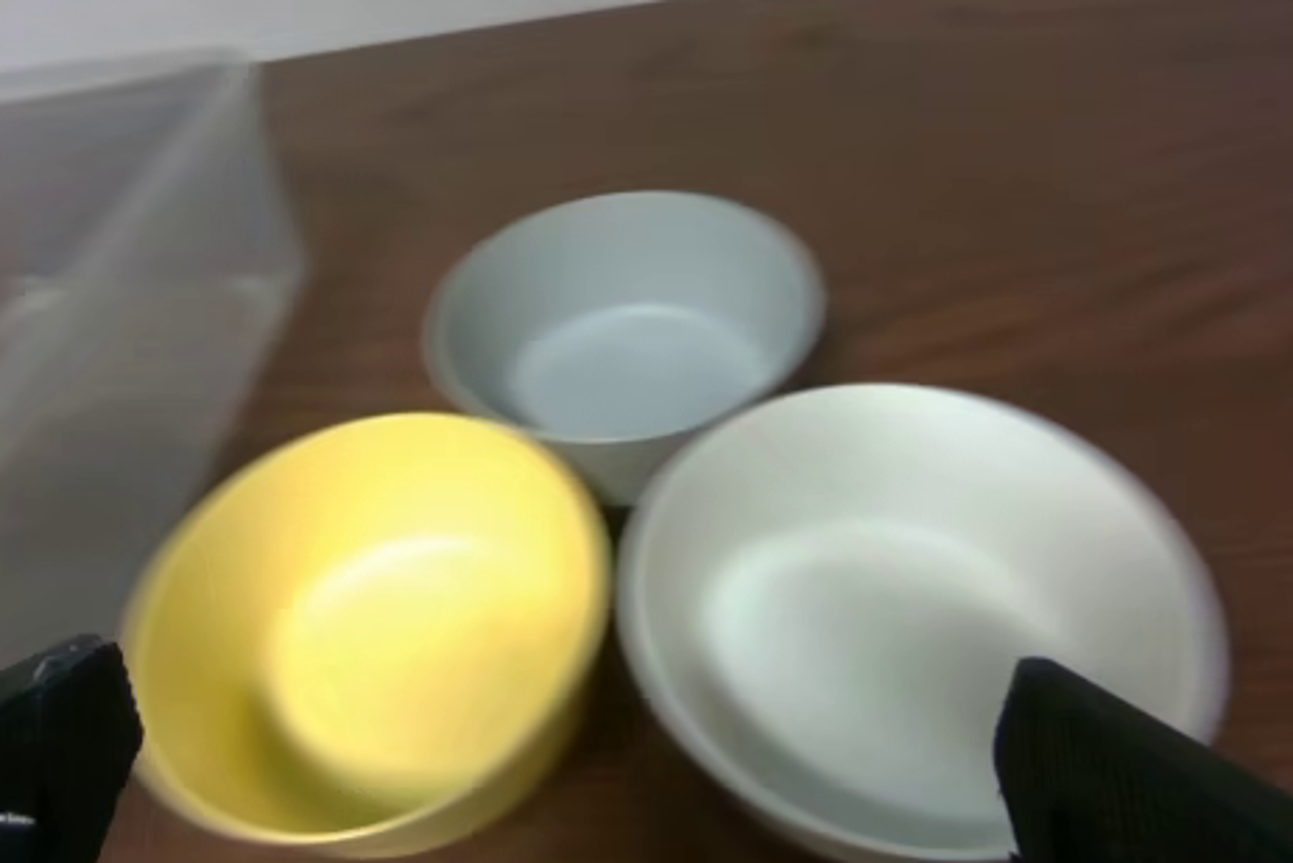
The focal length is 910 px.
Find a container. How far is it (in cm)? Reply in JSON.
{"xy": [886, 540], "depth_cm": 25.1}
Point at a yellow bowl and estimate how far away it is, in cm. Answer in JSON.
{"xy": [367, 615], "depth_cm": 27.0}
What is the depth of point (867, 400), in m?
0.239
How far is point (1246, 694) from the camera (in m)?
0.214
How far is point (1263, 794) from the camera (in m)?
0.066
